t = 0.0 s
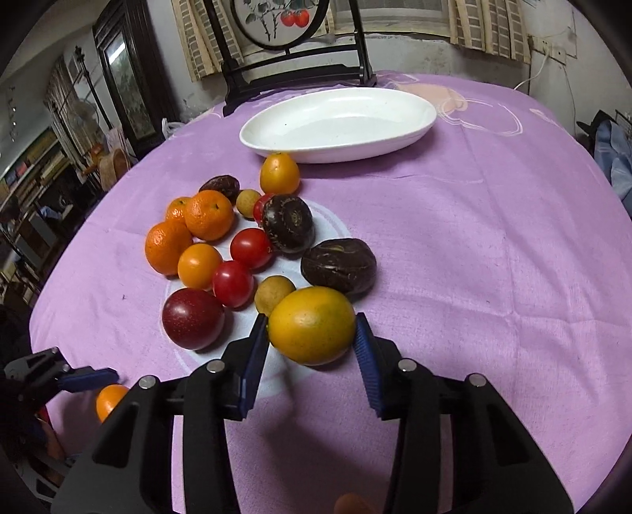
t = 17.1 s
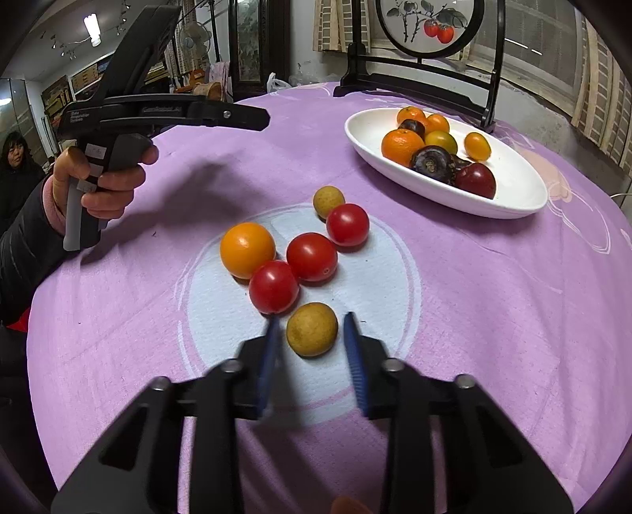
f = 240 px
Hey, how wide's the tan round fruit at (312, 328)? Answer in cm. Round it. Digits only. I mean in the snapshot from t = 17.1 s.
3

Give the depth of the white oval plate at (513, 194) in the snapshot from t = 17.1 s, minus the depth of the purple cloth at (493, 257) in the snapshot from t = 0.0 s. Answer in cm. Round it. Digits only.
7

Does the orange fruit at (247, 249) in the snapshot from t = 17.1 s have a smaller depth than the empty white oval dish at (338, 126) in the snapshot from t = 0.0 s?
Yes

